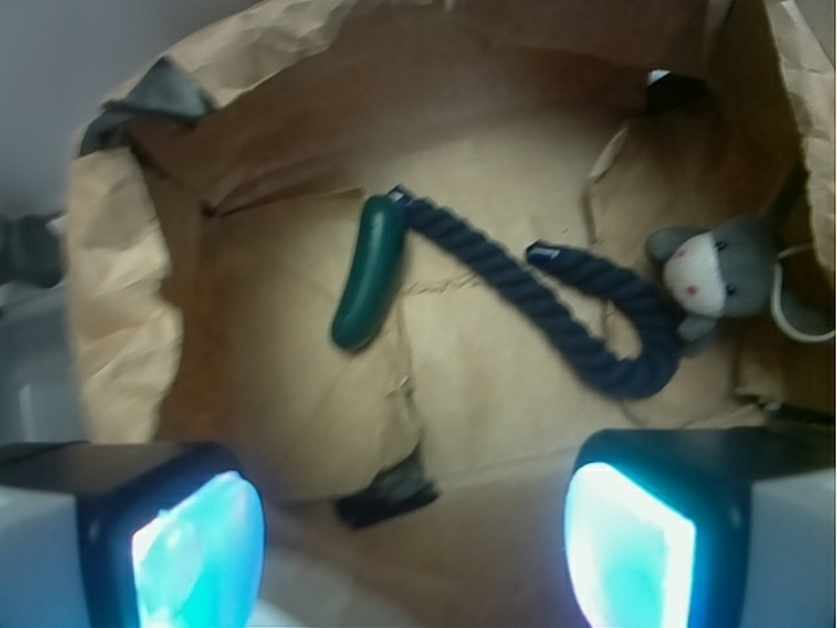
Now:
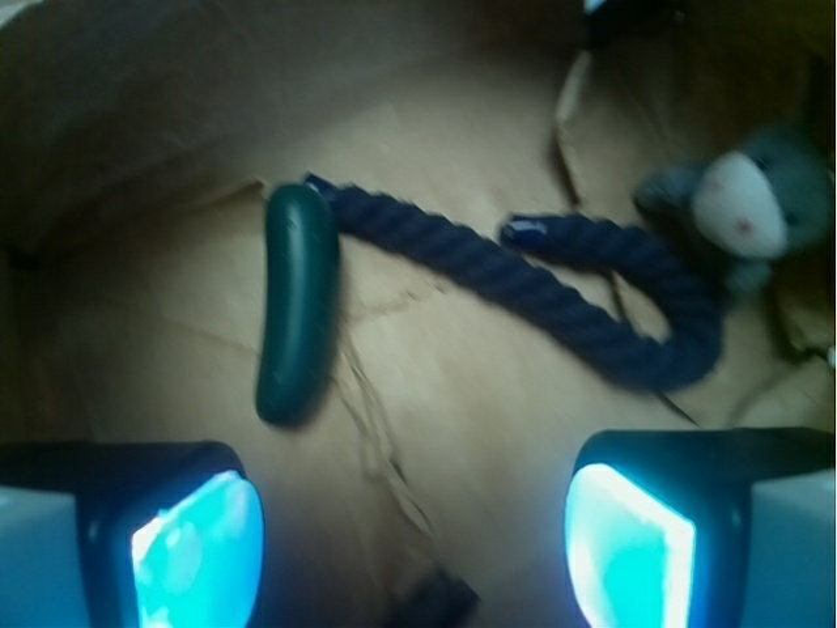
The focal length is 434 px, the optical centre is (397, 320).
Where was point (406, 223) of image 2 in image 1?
[456, 233]
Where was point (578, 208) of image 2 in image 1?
[593, 245]
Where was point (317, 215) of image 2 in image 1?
[394, 219]
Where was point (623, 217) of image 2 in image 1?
[629, 258]
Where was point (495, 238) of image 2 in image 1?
[521, 256]
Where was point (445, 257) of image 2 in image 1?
[478, 262]
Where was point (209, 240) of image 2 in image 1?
[325, 218]
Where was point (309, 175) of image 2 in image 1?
[397, 187]
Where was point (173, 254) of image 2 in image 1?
[300, 223]
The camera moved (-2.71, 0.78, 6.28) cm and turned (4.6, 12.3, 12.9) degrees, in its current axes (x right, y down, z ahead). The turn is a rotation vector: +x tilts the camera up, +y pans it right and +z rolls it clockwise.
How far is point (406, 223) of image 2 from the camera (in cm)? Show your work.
Same point in image 1: (456, 233)
Lens distortion: small
With the camera's turn undone = (456, 233) rotated by (-4.6, -12.3, -12.9) degrees = (346, 268)
Shift in x = 346 − 406 = -60 px
Pixels from centre = 346 − 397 = -51 px
Depth = (focal length × move right − pixels from centre × move ahead) / shift = (434 × (-2.71) − (-51) × 6.28) / (-60) = (-1176.14 − (-320.28)) / (-60) = -855.86 / (-60) = 14.3 cm
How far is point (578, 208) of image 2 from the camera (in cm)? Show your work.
Same point in image 1: (593, 245)
Lens distortion: small
With the camera's turn undone = (593, 245) rotated by (-4.6, -12.3, -12.9) degrees = (472, 255)
Shift in x = 472 − 578 = -106 px
Pixels from centre = 472 − 397 = 75 px
Depth = (focal length × move right − pixels from centre × move ahead) / shift = (434 × (-2.71) − 75 × 6.28) / (-106) = (-1176.14 − 471) / (-106) = -1647.14 / (-106) = 15.5 cm
